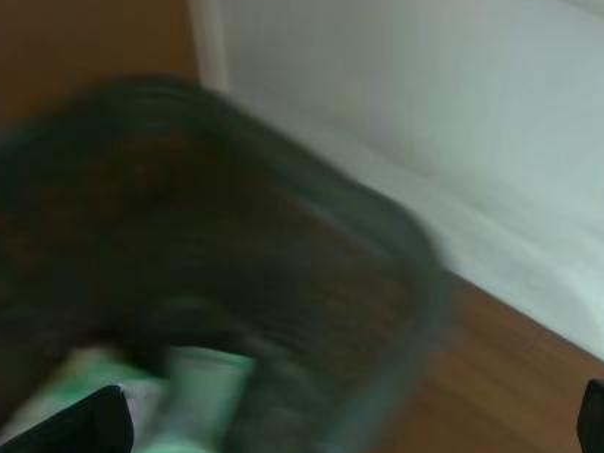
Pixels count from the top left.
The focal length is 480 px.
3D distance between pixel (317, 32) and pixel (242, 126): 24 centimetres
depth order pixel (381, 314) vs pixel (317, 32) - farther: pixel (317, 32)
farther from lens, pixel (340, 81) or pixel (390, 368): pixel (340, 81)
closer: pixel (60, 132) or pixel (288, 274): pixel (60, 132)
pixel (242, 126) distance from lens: 37 centimetres
